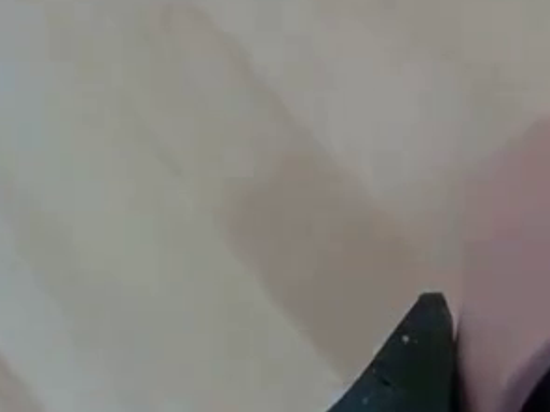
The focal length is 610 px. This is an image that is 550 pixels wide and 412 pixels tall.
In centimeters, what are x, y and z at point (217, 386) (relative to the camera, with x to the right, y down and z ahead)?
(-2.0, 6.4, 22.4)

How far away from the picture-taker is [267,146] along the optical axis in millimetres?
216

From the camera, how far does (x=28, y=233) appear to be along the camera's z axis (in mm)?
247

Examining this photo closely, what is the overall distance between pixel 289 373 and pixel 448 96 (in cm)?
11.0

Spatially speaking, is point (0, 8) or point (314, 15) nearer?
point (314, 15)

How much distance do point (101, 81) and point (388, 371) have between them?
19.1 centimetres

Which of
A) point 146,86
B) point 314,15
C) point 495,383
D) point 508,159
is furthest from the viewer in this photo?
point 146,86

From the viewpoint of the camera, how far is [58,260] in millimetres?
243

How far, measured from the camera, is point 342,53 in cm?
20.6

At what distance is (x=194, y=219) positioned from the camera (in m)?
0.23

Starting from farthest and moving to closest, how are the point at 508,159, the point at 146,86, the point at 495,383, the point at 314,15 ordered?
the point at 146,86, the point at 314,15, the point at 508,159, the point at 495,383

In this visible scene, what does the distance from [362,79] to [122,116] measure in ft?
0.29

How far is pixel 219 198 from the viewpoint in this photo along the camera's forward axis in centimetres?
22.2

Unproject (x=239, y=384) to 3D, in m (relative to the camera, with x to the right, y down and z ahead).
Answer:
(-0.012, 0.063, 0.222)

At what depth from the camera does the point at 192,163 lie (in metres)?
0.23

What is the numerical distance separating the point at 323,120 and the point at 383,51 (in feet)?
0.10

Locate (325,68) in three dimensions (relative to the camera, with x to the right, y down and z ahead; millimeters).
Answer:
(17, -47, 208)

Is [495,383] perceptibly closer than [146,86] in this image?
Yes

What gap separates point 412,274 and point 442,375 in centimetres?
13.4

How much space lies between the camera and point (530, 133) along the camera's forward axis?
186 mm

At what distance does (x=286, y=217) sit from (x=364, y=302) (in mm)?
40

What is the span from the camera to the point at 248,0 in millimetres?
216

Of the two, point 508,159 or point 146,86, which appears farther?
point 146,86
